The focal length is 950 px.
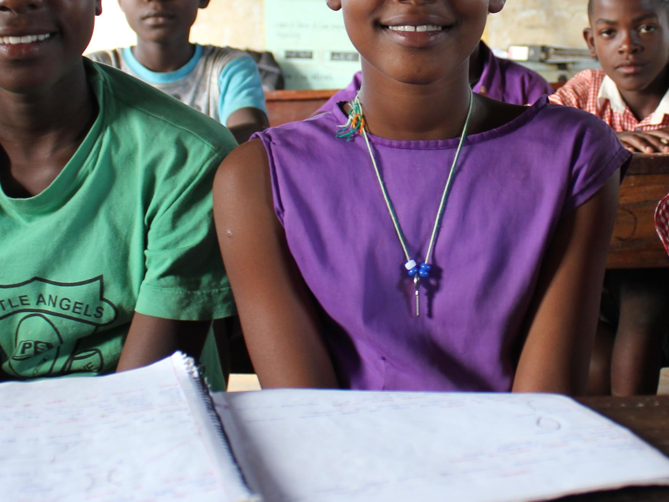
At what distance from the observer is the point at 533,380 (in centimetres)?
103

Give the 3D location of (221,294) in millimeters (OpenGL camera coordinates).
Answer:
(-134, -50, -1189)

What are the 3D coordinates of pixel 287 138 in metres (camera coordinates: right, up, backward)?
(-0.05, 0.13, -1.13)

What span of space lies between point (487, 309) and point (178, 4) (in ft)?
7.07

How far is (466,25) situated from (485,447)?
2.18 ft

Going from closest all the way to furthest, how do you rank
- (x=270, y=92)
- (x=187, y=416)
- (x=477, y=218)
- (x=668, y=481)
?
1. (x=668, y=481)
2. (x=187, y=416)
3. (x=477, y=218)
4. (x=270, y=92)

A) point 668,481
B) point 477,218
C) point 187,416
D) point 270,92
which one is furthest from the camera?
point 270,92

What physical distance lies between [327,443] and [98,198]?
72 cm

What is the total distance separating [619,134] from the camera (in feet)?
8.02

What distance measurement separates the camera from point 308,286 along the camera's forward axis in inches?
42.9

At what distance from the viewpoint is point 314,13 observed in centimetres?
455

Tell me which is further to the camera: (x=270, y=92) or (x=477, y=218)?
(x=270, y=92)

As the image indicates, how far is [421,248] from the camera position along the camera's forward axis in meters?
1.08

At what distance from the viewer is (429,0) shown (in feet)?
3.46

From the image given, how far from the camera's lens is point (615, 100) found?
2700 mm

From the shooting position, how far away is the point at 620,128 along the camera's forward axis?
2.62 m

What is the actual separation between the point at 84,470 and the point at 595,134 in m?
0.77

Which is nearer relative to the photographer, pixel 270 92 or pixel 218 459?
pixel 218 459

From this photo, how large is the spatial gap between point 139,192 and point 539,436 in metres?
0.75

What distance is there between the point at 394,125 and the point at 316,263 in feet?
0.68

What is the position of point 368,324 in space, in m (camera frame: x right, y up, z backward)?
(0.04, -0.08, -1.07)

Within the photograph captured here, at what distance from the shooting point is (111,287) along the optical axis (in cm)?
119

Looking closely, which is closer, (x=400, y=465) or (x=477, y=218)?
(x=400, y=465)
